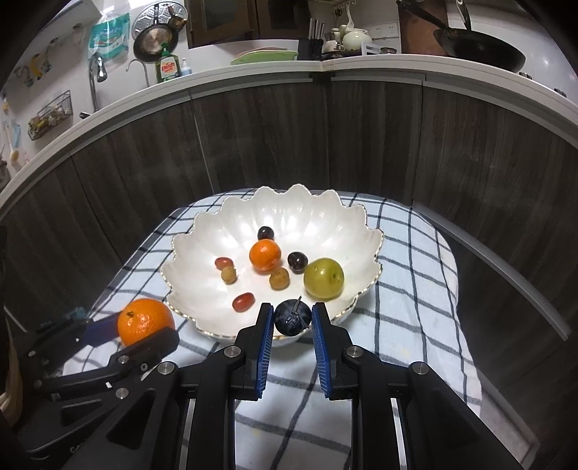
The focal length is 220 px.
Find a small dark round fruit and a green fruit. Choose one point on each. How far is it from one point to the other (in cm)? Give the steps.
Small dark round fruit: at (298, 260), depth ≈ 29.7 cm
Green fruit: at (324, 278), depth ≈ 24.4 cm
Gap in the image plane ≈ 3.2 cm
Depth gap = 29.7 − 24.4 = 5.3 cm
Distance = √(gap in the image plane² + depth gap²) = √(3.2² + 5.3²) = 6.2 cm
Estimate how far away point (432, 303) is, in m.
0.241
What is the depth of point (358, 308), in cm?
25.9
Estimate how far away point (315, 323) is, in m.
0.105
